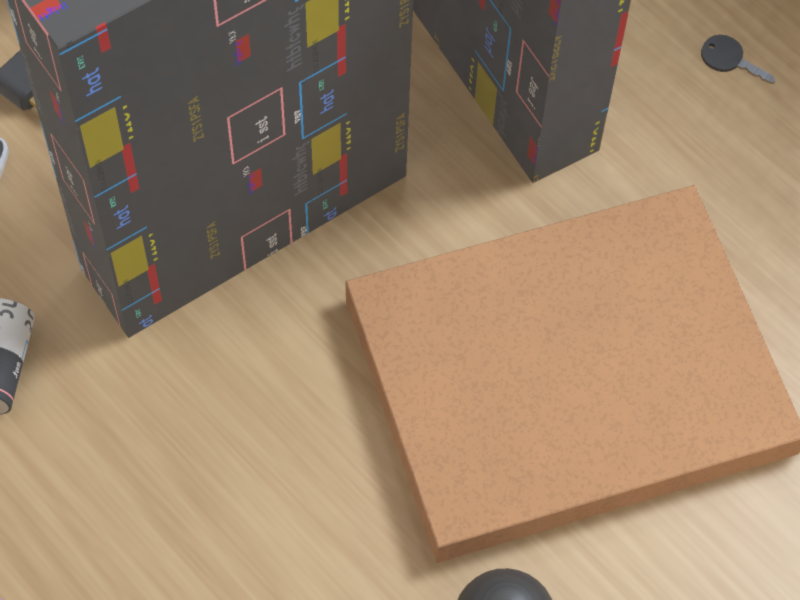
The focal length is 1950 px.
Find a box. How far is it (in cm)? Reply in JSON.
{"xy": [570, 371], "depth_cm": 113.9}
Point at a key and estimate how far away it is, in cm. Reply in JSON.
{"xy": [729, 57], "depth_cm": 126.9}
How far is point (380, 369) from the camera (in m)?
1.137
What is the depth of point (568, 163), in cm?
123.0
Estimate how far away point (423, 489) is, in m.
1.104
